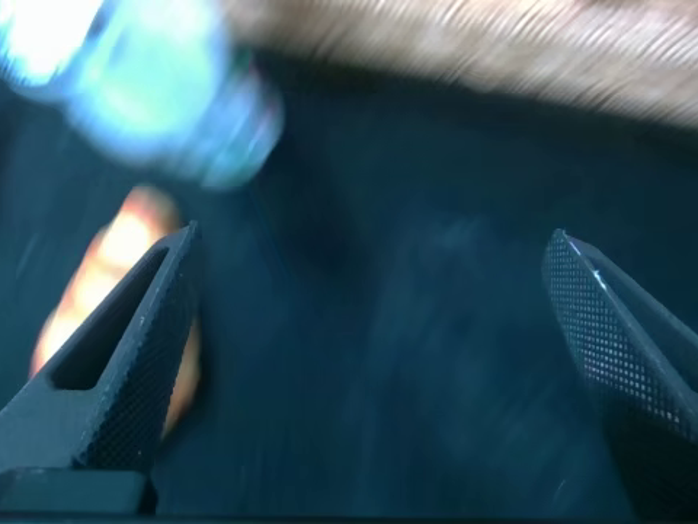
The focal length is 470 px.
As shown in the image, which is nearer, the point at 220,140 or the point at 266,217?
the point at 220,140

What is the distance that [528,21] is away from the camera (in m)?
0.183

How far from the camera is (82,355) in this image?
0.083m

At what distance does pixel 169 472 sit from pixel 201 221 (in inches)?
5.66

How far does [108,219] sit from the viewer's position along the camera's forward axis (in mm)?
263

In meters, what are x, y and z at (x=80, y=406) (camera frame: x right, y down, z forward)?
(-0.043, 0.023, 0.074)

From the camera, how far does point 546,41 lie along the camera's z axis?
7.75 inches

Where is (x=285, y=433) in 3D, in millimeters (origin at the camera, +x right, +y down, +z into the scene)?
(-35, 94, 257)

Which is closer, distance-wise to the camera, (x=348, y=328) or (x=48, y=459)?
(x=48, y=459)

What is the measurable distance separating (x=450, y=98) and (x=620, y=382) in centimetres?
18.5

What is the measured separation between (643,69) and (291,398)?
0.227 meters

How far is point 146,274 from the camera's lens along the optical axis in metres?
0.103

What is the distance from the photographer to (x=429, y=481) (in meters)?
0.250

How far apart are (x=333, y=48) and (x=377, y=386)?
17.9cm

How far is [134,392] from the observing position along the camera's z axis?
0.273 ft

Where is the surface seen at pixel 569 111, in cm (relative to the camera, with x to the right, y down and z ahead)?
(10.9, -7.5, 23.6)

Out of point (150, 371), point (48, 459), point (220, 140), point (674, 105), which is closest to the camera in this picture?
point (48, 459)

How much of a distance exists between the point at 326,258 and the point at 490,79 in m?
0.123

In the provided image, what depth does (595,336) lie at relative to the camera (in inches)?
3.98

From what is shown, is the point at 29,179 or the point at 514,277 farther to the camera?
the point at 29,179

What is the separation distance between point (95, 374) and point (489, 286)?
0.199 m

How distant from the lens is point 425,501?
0.823 feet

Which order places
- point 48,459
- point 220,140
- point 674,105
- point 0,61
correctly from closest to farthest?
point 48,459, point 220,140, point 674,105, point 0,61
